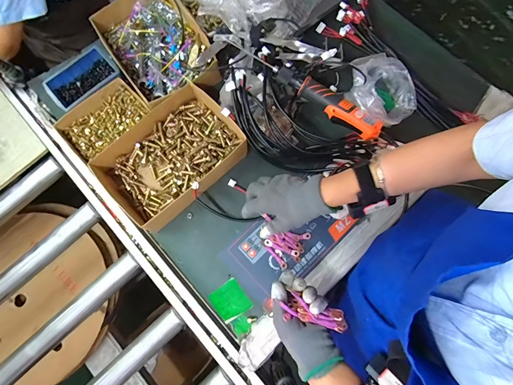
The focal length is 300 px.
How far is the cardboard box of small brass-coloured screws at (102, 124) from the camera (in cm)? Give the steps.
Opposite edges: (70, 144), (134, 92)
True size ≈ 18.1 cm
Size in the image = √((134 - 70)² + (144 - 92)²) = 82 px
Depth = focal length × true size / size in the image = 300 × 18.1 / 82 = 66.2 cm
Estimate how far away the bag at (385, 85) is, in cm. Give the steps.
Opposite edges: (384, 53), (384, 126)
True size ≈ 14.7 cm
Size in the image = 126 - 53 = 73 px
Depth = focal length × true size / size in the image = 300 × 14.7 / 73 = 60.4 cm
